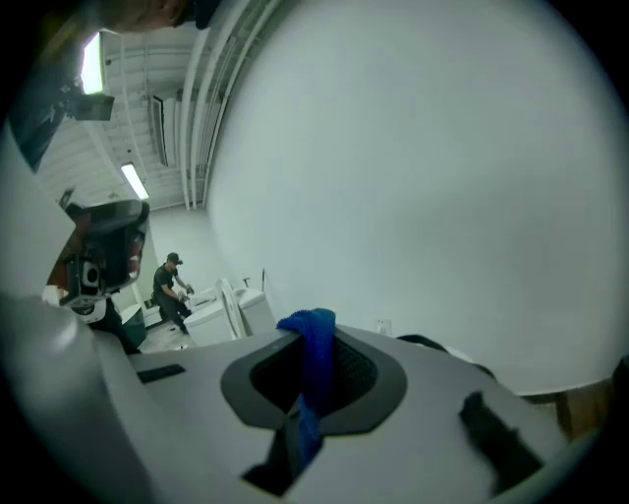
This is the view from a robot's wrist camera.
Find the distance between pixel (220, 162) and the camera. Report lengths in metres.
1.578 metres.
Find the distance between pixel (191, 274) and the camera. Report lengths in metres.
2.720 metres.
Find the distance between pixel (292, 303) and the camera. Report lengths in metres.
1.123 metres.
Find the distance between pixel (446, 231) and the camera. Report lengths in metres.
0.348 metres.
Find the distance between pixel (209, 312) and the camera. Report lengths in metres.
1.234 metres.
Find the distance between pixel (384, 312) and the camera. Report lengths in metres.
0.569 metres.
